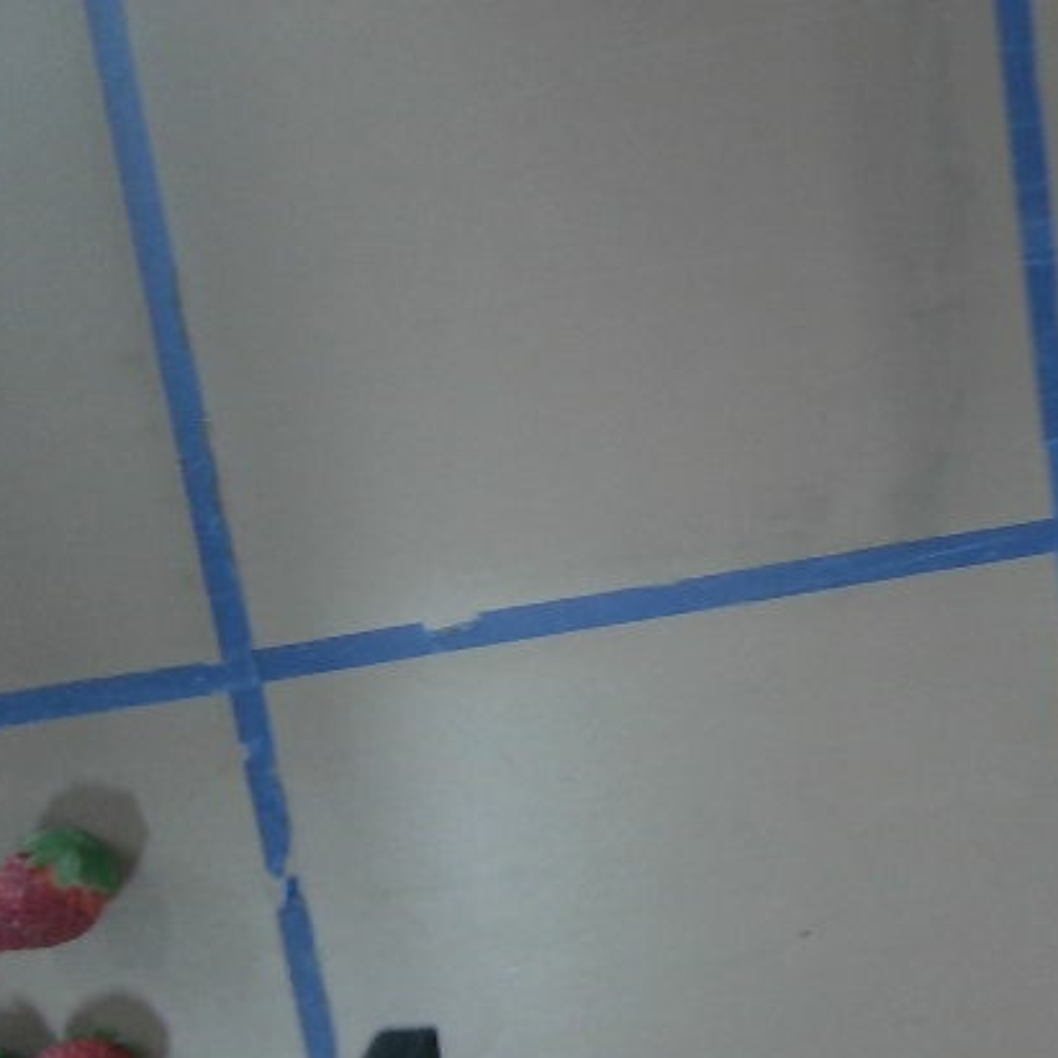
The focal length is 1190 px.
For the strawberry near 55,884, the width is 2.9 cm.
